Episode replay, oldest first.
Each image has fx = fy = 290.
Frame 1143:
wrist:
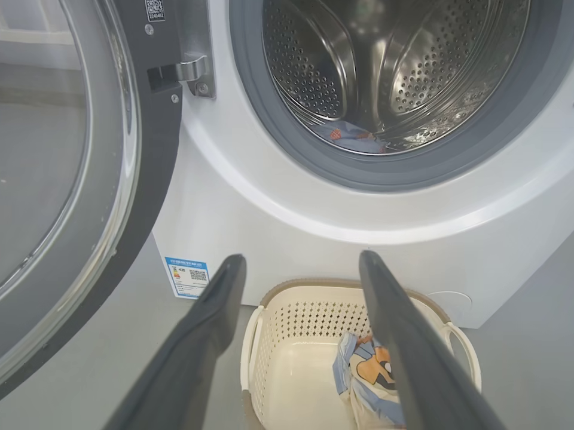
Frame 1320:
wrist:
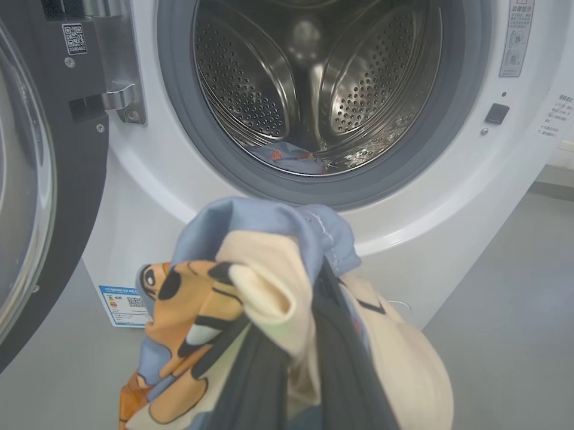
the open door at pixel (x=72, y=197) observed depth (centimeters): 25
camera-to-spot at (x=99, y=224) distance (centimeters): 37
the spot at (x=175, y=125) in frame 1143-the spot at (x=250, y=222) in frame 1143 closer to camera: spot at (x=175, y=125) in frame 1143
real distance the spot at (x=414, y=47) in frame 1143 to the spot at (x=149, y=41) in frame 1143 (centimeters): 49
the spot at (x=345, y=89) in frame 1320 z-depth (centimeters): 60
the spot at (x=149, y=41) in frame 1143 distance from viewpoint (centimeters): 22
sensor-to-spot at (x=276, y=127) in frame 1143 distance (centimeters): 33
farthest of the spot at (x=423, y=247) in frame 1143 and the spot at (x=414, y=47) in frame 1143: spot at (x=414, y=47) in frame 1143
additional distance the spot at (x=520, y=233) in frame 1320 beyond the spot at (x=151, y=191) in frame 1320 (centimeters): 61
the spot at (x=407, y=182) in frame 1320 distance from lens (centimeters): 37
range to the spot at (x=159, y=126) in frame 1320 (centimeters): 32
